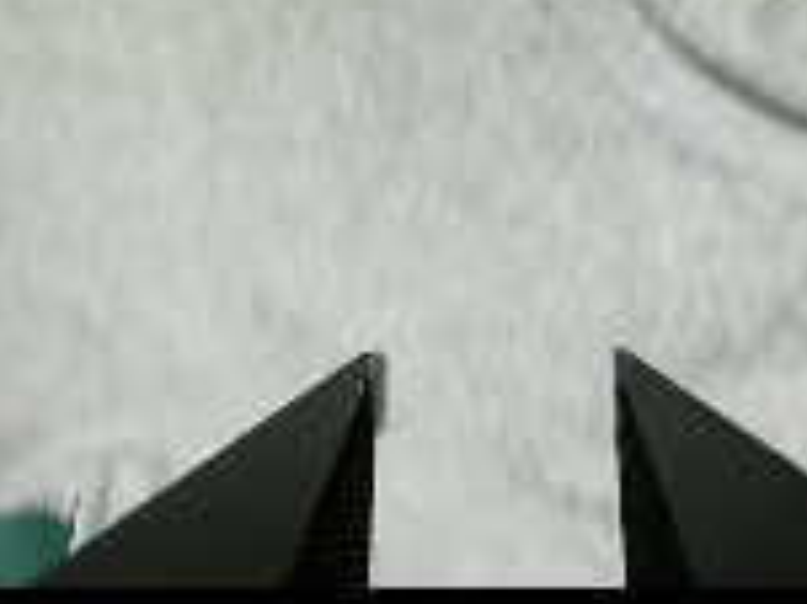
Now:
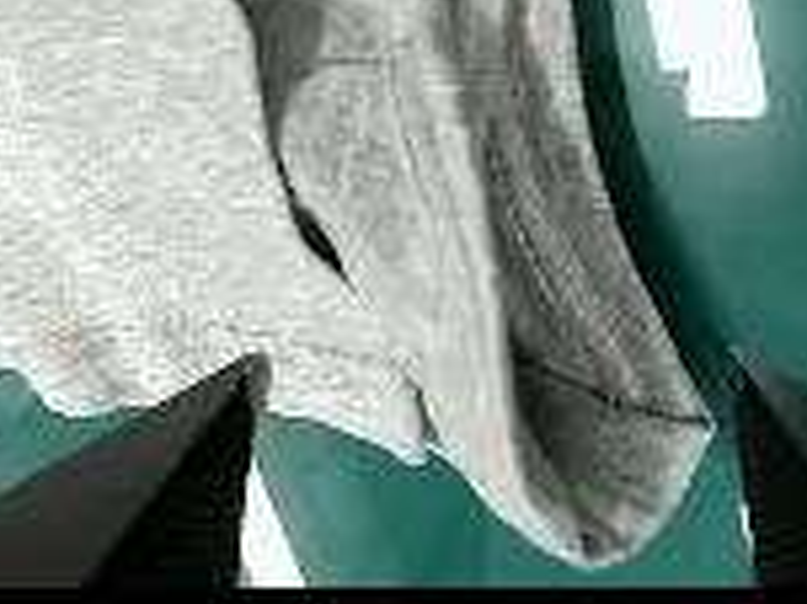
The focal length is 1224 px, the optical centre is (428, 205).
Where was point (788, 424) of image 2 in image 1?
on the gripper
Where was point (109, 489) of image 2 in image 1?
on the gripper
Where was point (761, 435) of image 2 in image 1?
on the gripper
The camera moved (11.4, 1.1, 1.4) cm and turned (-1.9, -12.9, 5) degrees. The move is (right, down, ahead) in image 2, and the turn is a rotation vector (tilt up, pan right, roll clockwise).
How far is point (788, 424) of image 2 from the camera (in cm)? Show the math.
Match in image 1: it moves with the camera, so can't triangulate
Depth ≈ 13.9 cm
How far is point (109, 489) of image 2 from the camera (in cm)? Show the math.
Match in image 1: it moves with the camera, so can't triangulate
Depth ≈ 12.4 cm
